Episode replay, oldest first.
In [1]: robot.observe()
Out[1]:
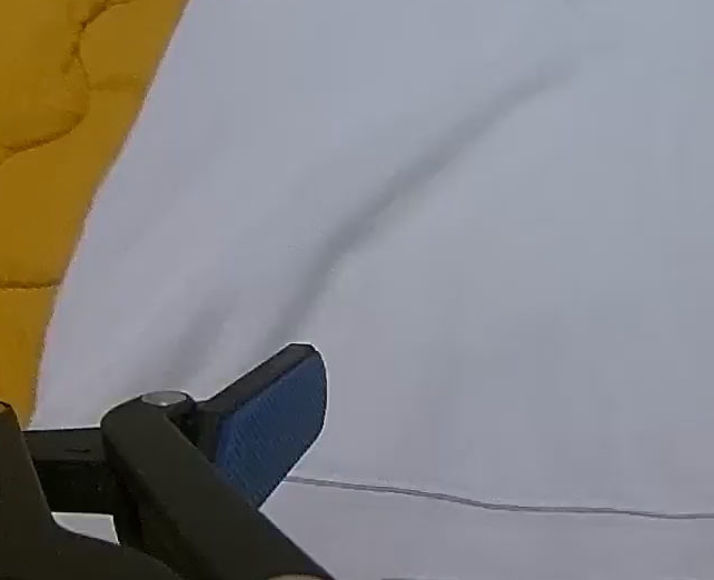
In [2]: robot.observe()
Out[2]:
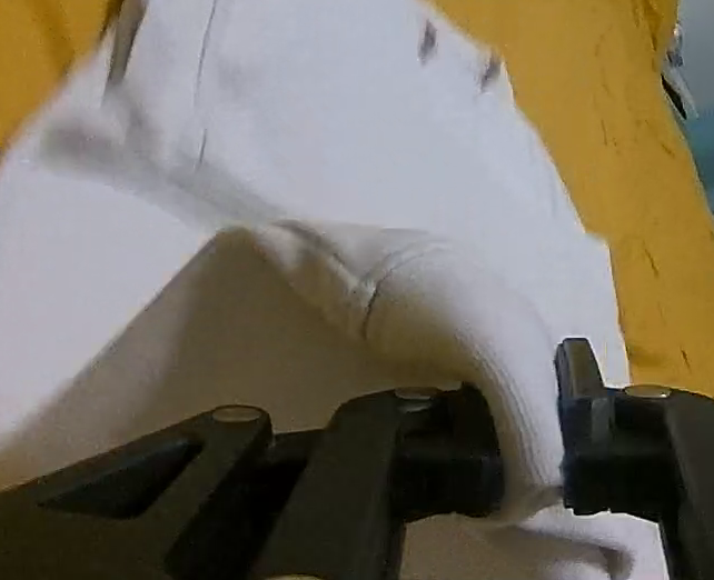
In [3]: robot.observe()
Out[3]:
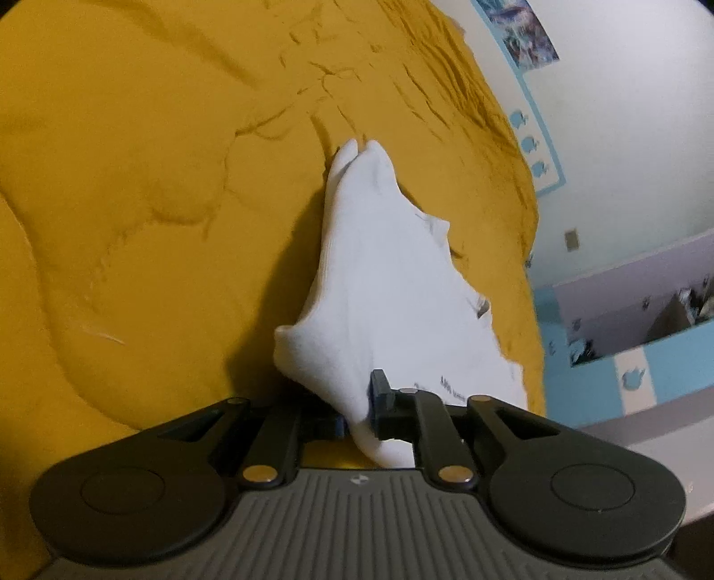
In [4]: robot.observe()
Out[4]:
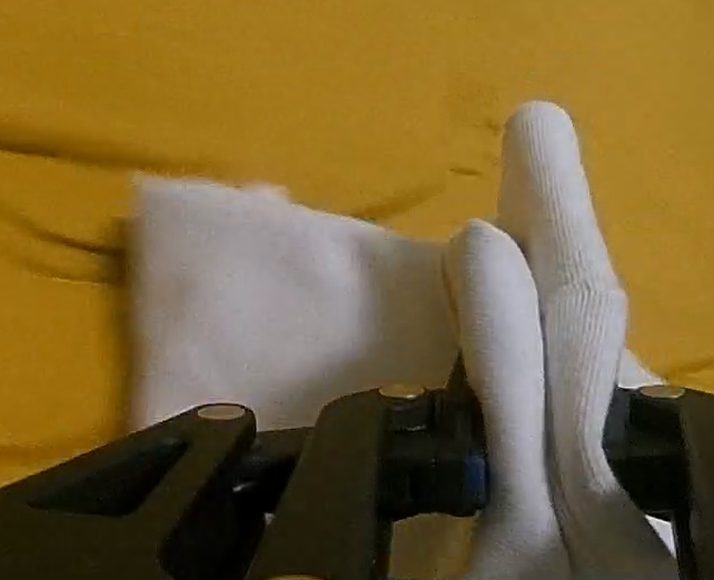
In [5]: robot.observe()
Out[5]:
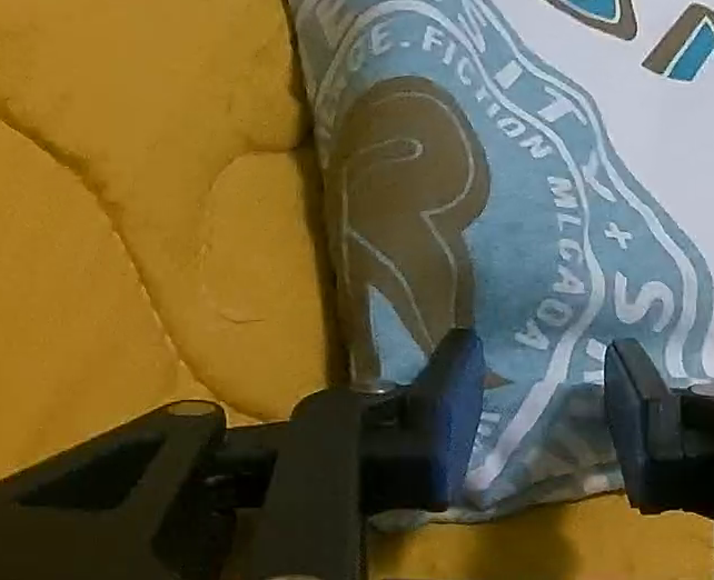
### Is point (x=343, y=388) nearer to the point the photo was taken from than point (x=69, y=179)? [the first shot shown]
Yes.

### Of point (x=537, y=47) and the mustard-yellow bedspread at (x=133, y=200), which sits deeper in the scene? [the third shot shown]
Point (x=537, y=47).

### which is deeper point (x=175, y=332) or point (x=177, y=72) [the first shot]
Point (x=177, y=72).

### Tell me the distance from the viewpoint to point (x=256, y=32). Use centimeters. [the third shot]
About 20.3 centimeters.

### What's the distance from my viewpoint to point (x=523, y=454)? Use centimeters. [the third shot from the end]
About 6.2 centimeters.

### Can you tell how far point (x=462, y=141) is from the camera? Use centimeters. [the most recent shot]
About 18.9 centimeters.

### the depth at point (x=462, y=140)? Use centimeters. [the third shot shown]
About 113.4 centimeters.

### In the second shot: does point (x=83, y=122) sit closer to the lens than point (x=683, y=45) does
Yes.

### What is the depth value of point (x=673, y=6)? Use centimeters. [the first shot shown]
About 39.3 centimeters.

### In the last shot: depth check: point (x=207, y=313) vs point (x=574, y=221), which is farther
Point (x=574, y=221).

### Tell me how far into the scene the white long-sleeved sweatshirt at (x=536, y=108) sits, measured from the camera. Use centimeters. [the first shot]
About 33.1 centimeters.

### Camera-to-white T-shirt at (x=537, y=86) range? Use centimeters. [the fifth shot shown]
About 22.5 centimeters.

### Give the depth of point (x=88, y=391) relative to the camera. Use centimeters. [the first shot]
About 22.9 centimeters.

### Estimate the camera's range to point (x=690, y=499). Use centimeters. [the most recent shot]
About 10.3 centimeters.

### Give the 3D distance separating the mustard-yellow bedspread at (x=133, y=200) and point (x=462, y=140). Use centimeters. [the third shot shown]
About 126.5 centimeters.

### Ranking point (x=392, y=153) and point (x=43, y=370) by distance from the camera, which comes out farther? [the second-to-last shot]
Point (x=392, y=153).

